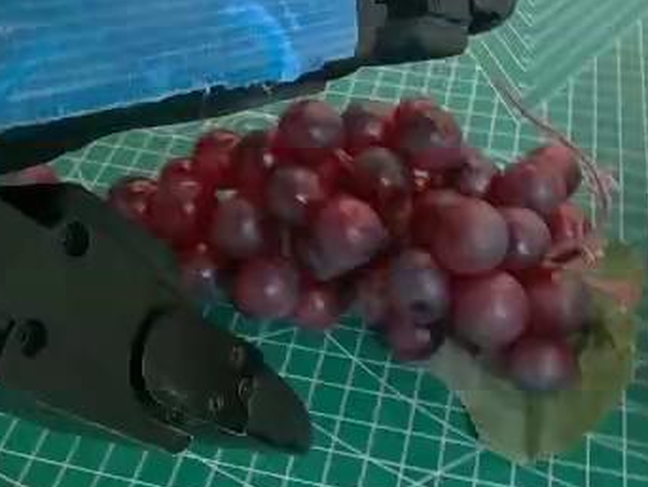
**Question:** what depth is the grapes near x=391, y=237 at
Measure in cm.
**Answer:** Judging by eye, the grapes near x=391, y=237 are 18.7 centimeters from the camera.

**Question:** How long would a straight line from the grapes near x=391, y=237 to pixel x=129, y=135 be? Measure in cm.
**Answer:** The real-world distance between the grapes near x=391, y=237 and pixel x=129, y=135 is approximately 14.1 centimeters.

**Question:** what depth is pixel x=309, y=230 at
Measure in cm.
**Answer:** The z-distance from the camera to pixel x=309, y=230 is 18.3 centimeters.

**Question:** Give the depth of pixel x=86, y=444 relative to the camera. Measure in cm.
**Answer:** The distance between the lens and pixel x=86, y=444 is 20.5 centimeters.

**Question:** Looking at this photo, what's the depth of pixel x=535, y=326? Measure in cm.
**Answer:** The camera is separated from pixel x=535, y=326 by 18.3 centimeters.

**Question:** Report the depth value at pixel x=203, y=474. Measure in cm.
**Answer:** Pixel x=203, y=474 lies at roughly 19.8 centimeters from the camera.

